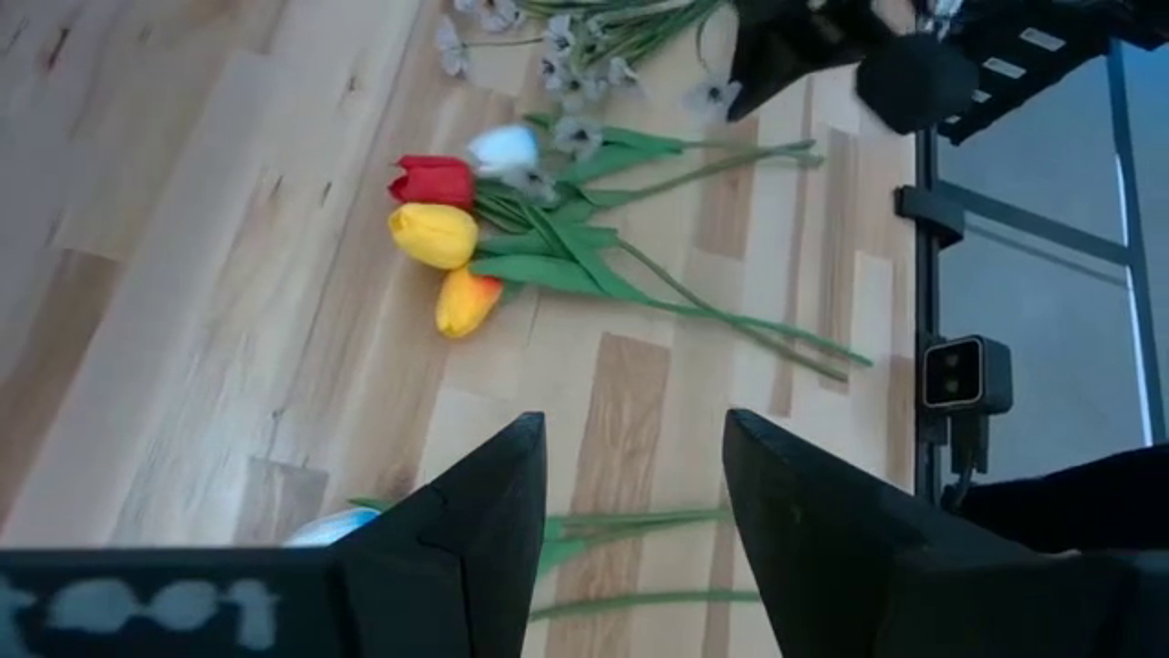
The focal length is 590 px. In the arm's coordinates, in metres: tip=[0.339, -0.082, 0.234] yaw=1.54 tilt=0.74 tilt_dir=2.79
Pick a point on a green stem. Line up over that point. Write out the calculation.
Green stem: at (594, 605)
Going straight down, the gripper lands at: (485, 510)
Offset right in the image ≈ 0.063 m
Offset up in the image ≈ -0.050 m
Image right, in the arm's axes = (cos(yaw), sin(yaw)) = (cos(1.54), sin(1.54)) = (0.031, 1.000)
Image up, in the arm's axes = (-sin(yaw), cos(yaw)) = (-1.000, 0.031)
Move = offset right × image right + offset up × image up = 0.063 × (0.031, 1.000) + (-0.050) × (-1.000, 0.031) = (0.052, 0.061) m
Target = tip + move = (0.339, -0.082) + (0.052, 0.061) = (0.391, -0.021) m
Length of the move = √(0.052² + 0.061²) = 0.080 m
Lined up already (within 0.02 m)? 0.080 ≥ 0.02, so no
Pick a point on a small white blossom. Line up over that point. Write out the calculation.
Small white blossom: at (578, 134)
Going straight down, the gripper lands at: (485, 510)
Offset right in the image ≈ 0.045 m
Offset up in the image ≈ 0.247 m
Image right, in the arm's axes = (cos(yaw), sin(yaw)) = (cos(1.54), sin(1.54)) = (0.031, 1.000)
Image up, in the arm's axes = (-sin(yaw), cos(yaw)) = (-1.000, 0.031)
Move = offset right × image right + offset up × image up = 0.045 × (0.031, 1.000) + 0.247 × (-1.000, 0.031) = (-0.246, 0.053) m
Target = tip + move = (0.339, -0.082) + (-0.246, 0.053) = (0.093, -0.029) m
Length of the move = √((-0.246)² + 0.053²) = 0.252 m
Lined up already (within 0.02 m)? 0.252 ≥ 0.02, so no
